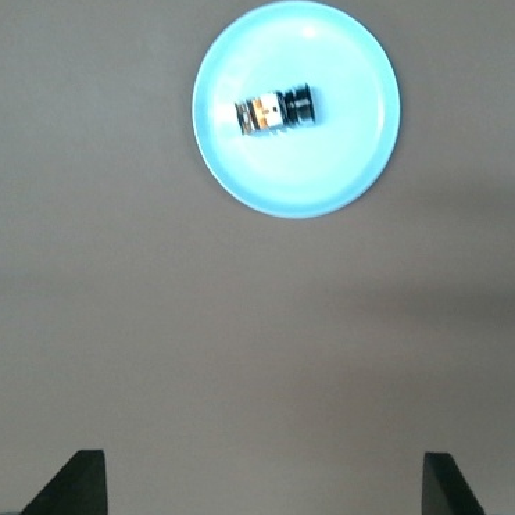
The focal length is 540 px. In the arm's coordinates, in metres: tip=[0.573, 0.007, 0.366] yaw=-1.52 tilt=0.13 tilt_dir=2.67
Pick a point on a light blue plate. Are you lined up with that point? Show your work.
Light blue plate: pixel (304, 171)
Spot straight below the gripper: (312, 264)
Offset right in the image ≈ -0.005 m
Offset up in the image ≈ 0.090 m
Image right, in the arm's axes = (cos(yaw), sin(yaw)) = (cos(-1.52), sin(-1.52)) = (0.051, -0.999)
Image up, in the arm's axes = (-sin(yaw), cos(yaw)) = (0.999, 0.051)
Move = offset right · image right + offset up · image up = -0.005 · (0.051, -0.999) + 0.090 · (0.999, 0.051) = (0.090, 0.010) m
Goal = tip + move = (0.573, 0.007) + (0.090, 0.010) = (0.663, 0.017) m
Length of the move = √(0.090² + 0.010²) = 0.091 m
Lined up (within 0.02 m)? 0.091 ≥ 0.02, so no
